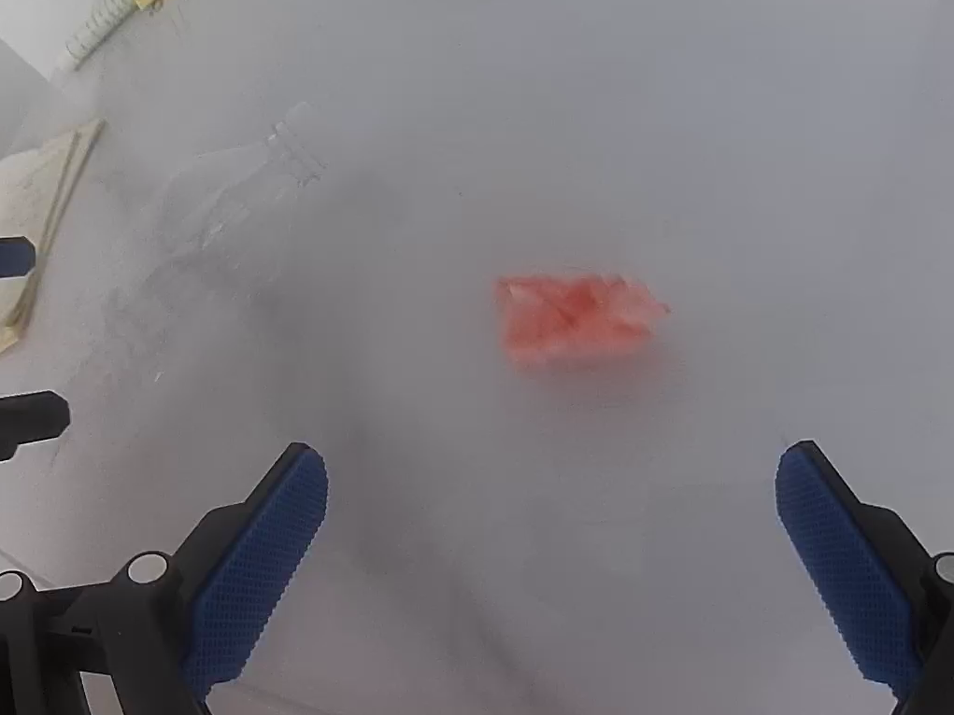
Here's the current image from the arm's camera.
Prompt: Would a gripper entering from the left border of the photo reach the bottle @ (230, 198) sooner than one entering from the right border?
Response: yes

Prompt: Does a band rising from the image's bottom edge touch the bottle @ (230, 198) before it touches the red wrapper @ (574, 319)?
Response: no

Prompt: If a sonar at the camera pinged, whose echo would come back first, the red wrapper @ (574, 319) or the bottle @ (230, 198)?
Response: the red wrapper

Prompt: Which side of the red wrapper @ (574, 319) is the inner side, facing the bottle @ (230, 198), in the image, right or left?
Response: left

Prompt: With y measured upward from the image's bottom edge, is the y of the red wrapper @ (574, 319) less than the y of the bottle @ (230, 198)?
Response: yes

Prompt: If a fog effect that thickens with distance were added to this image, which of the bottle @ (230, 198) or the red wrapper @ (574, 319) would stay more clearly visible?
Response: the red wrapper

